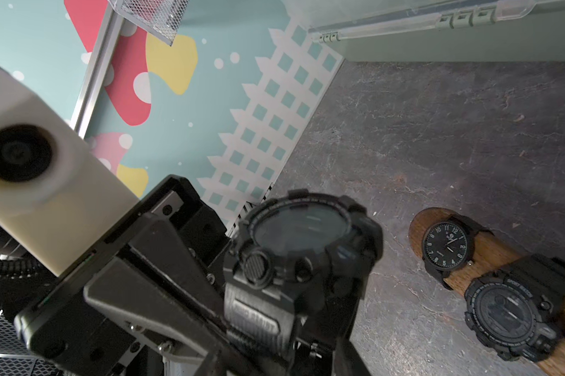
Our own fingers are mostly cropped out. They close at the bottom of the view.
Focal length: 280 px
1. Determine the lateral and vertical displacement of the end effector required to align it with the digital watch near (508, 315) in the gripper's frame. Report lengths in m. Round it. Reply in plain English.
To center the digital watch near (508, 315) on the tool axis, the gripper moves 0.15 m to the right and 0.05 m down.
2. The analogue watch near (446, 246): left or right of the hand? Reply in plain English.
To bring the tool in line with the analogue watch near (446, 246), nudge it right.
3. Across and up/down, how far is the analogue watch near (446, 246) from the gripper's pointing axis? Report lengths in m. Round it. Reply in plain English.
To line the gripper up with the analogue watch near (446, 246) in its own frame, it should move 0.14 m to the right and 0.04 m down.
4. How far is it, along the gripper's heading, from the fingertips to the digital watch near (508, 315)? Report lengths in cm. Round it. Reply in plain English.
The forward distance from the fingertips along the approach axis to the digital watch near (508, 315) is 8 cm.
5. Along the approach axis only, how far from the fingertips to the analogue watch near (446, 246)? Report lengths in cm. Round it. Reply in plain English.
The along-axis distance from the fingertips to the analogue watch near (446, 246) works out to 14 cm.
